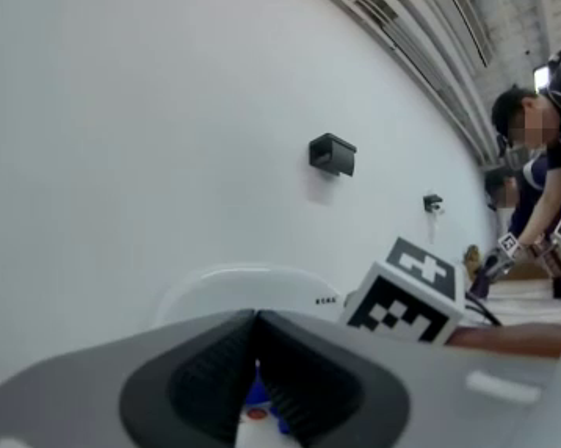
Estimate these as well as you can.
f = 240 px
I'm wondering how far the surface at (245, 135) is from the surface at (104, 68). Use centimetres. Roughly is fine.
47 centimeters.
Give me the range from the camera to the surface at (65, 202). Use centimetres. Roughly is fine.
40 centimeters.
Could you estimate how far the surface at (162, 47) is from the camera in centimetres? Roughly is fine.
56 centimeters.
Can you estimate how far the surface at (162, 47) is from the surface at (303, 119) in centimetres? Roughly is fine.
58 centimeters.
What's the camera depth reading for the surface at (303, 119) in centimetres? Roughly is fine.
88 centimeters.
Depth estimate for the surface at (314, 96), please. Use centimetres. Roughly is fine.
95 centimeters.
